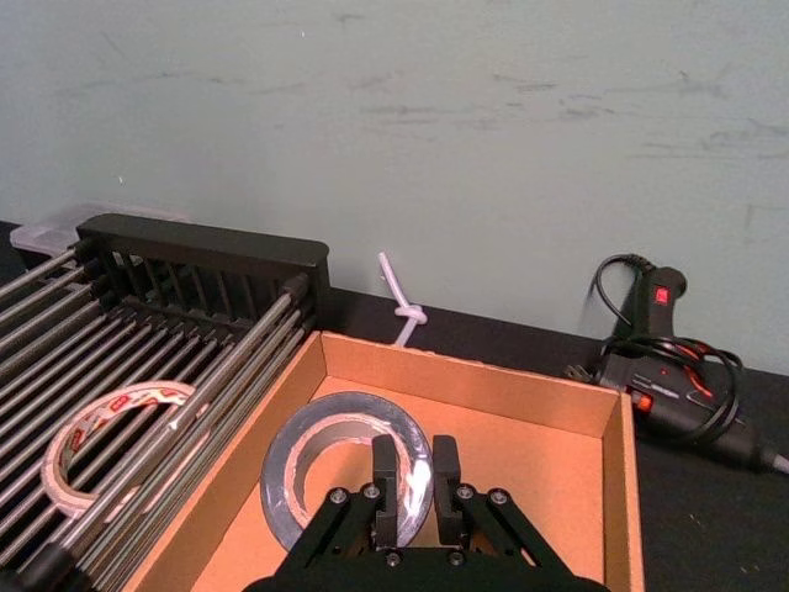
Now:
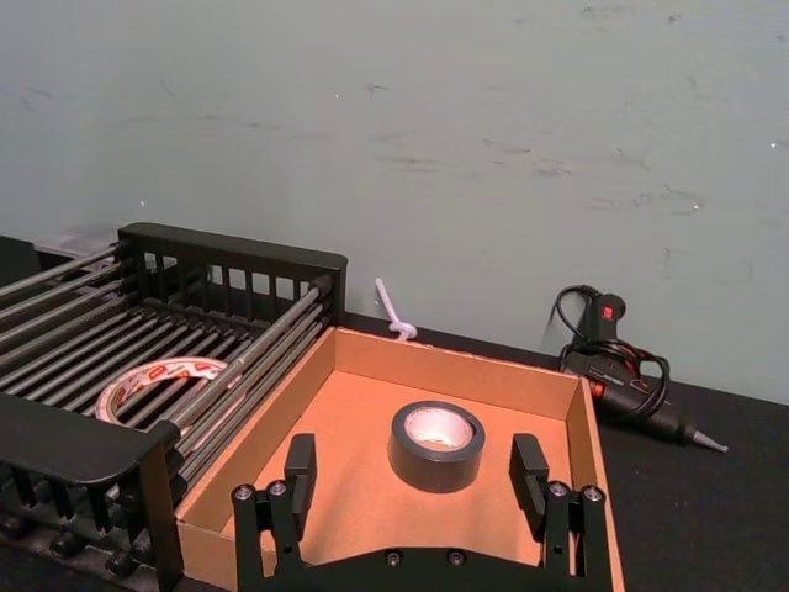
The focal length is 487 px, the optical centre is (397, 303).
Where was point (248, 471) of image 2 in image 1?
[206, 539]
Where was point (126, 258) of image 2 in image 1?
[89, 260]
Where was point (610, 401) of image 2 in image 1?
[661, 418]
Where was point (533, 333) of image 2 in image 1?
[568, 309]
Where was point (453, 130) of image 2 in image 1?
[451, 65]
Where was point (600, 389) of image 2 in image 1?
[648, 402]
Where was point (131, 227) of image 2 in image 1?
[91, 222]
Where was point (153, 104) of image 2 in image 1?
[103, 64]
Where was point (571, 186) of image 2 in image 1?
[613, 129]
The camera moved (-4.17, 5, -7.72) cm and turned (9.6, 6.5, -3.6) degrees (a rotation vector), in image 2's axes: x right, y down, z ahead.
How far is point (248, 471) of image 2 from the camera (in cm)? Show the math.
Same point in image 1: (206, 539)
Lens distortion: small
With the camera's turn undone = (206, 539) rotated by (-9.6, -6.5, 3.6) degrees = (94, 651)
Disparity in y = 651 − 471 = 180 px
Pixels from centre = 651 − 303 = 348 px
Depth = (focal length × move down − pixels from centre × move ahead) ÷ disparity = (487 × 5 − 348 × (-7.72)) ÷ 180 = (2435 − (-2686.56)) ÷ 180 = 5121.56 ÷ 180 = 28.5 cm
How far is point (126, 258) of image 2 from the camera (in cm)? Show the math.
Same point in image 1: (89, 260)
Lens distortion: small
With the camera's turn undone = (89, 260) rotated by (-9.6, -6.5, 3.6) degrees = (8, 319)
Disparity in x = 8 − 126 = -118 px
Pixels from centre = 8 − 397 = -389 px
Depth = (focal length × move right − pixels from centre × move ahead) ÷ disparity = (487 × (-4.17) − (-389) × (-7.72)) ÷ (-118) = (-2030.79 − 3003.08) ÷ (-118) = -5033.87 ÷ (-118) = 42.7 cm
